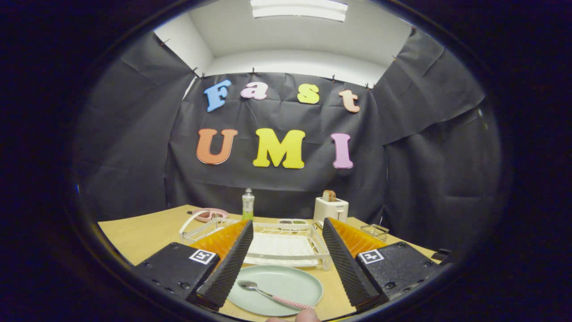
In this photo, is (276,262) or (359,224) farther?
(359,224)

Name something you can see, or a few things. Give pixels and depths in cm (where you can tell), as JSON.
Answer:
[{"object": "white dish rack", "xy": [286, 246], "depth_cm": 41.9}, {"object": "metal spoon", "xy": [268, 293]}, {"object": "pink dish", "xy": [210, 214], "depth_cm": 65.6}, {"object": "small wire basket", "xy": [375, 231]}, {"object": "pale green plate", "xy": [286, 286]}, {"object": "white toaster", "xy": [330, 208], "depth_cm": 61.3}]

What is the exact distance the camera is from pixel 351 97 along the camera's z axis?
111.0cm

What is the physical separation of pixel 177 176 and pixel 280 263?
991mm

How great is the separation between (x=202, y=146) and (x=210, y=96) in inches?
19.64

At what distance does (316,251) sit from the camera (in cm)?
37.7

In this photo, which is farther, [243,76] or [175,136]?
[243,76]

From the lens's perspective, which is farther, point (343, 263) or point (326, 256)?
point (326, 256)

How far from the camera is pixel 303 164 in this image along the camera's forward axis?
98.1cm

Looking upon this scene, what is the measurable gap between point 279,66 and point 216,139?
3.257ft

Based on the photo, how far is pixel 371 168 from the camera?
1.014 m

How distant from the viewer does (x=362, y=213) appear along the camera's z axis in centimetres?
96.1

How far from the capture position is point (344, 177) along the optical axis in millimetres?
1000

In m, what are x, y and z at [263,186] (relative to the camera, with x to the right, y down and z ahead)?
(-0.175, 0.162, 0.922)

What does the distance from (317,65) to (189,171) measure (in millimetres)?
1611

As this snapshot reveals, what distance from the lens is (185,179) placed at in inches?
32.82

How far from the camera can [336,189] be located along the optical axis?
38.57 inches

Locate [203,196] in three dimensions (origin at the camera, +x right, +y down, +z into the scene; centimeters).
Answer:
(-60.2, 25.4, 84.6)
